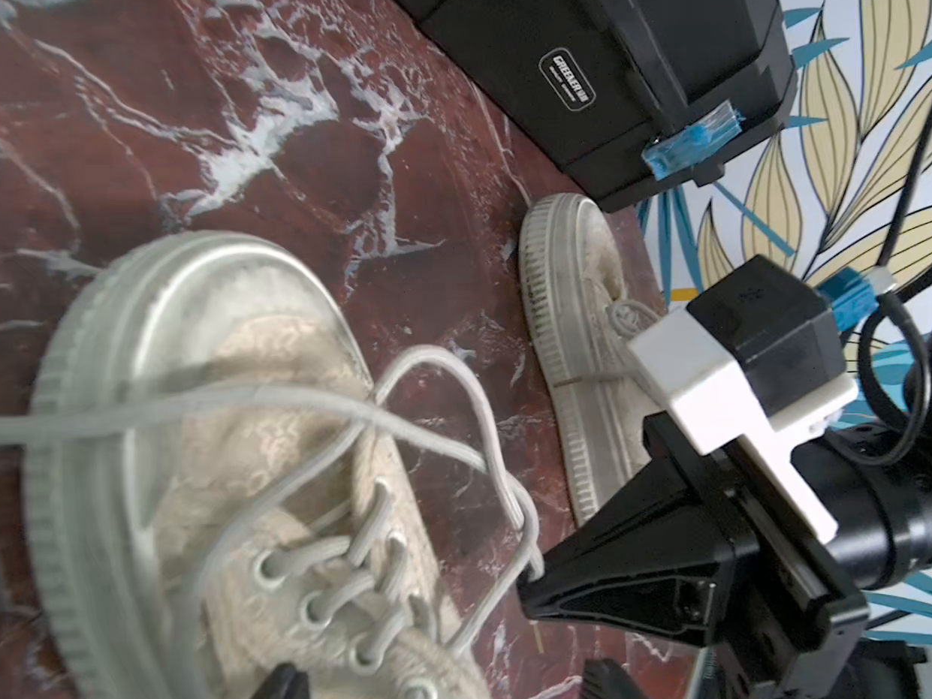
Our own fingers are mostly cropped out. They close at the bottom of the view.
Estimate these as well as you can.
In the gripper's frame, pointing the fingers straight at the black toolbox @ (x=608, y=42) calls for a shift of 111 millimetres to the right and 133 millimetres up.
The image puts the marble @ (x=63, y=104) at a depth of 158 millimetres.
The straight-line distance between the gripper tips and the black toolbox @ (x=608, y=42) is 382 millimetres.
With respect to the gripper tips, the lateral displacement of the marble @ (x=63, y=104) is 119 millimetres to the left.
